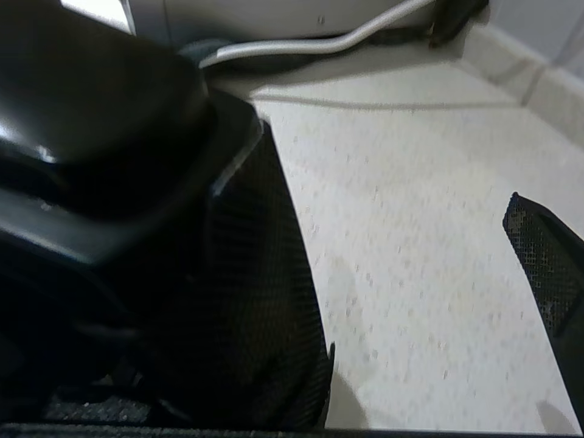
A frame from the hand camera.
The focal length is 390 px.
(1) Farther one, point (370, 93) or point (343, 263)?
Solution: point (370, 93)
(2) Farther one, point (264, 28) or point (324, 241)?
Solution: point (264, 28)
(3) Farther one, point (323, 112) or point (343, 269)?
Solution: point (323, 112)
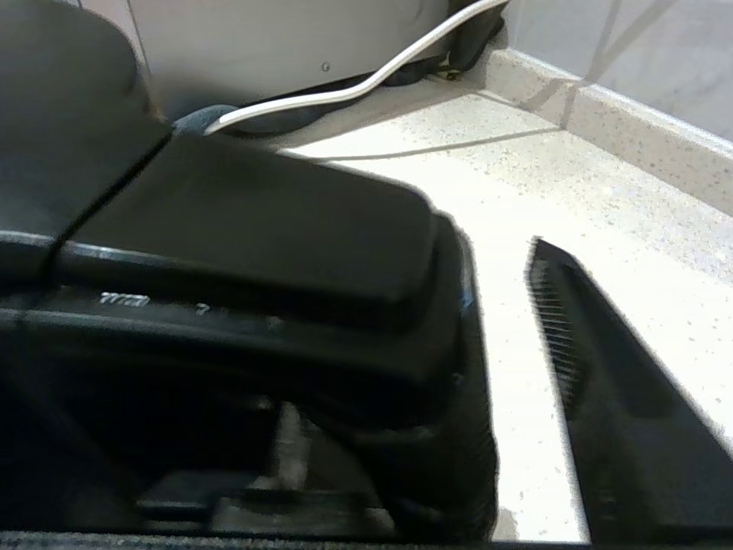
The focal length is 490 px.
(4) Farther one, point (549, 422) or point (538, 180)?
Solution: point (538, 180)
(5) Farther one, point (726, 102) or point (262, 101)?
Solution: point (262, 101)
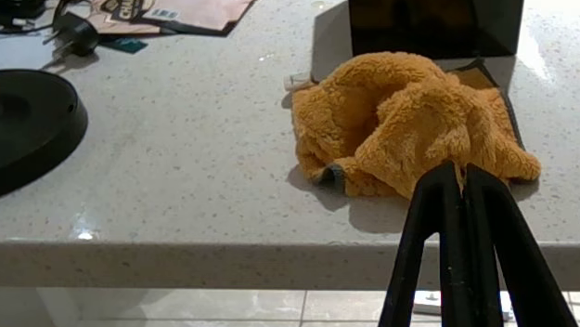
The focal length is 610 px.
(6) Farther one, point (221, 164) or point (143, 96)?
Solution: point (143, 96)
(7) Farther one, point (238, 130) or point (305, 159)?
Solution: point (238, 130)
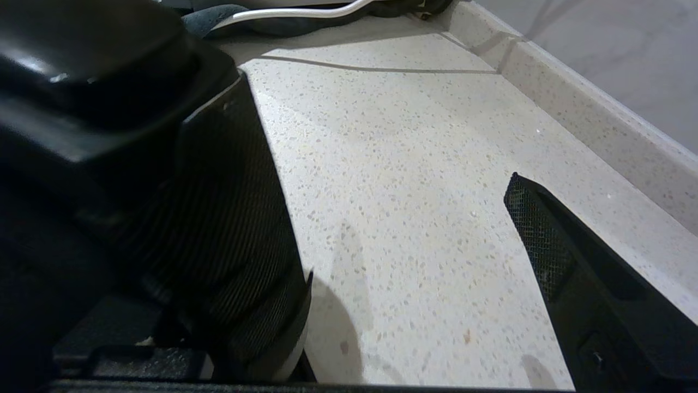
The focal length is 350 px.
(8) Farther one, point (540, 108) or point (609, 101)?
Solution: point (540, 108)
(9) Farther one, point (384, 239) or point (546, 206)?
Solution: point (384, 239)
